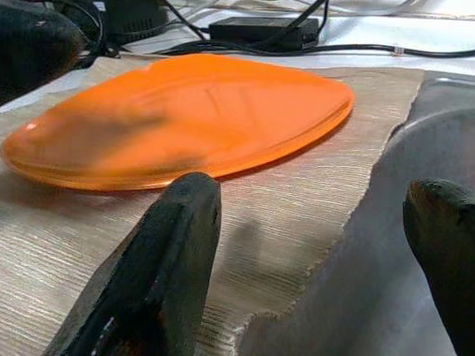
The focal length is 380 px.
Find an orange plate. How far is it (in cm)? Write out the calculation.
Position in the image: (219, 115)
Opposite edges: (1, 151), (350, 89)
Size in the image = √((350 - 1)² + (151 - 89)²) = 354 px
Actual size ≈ 22.8 cm
Depth = focal length × actual size / size in the image = 380 × 22.8 / 354 = 24.5 cm
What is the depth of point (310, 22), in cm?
43.1
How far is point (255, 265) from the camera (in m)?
0.142
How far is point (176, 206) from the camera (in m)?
0.078
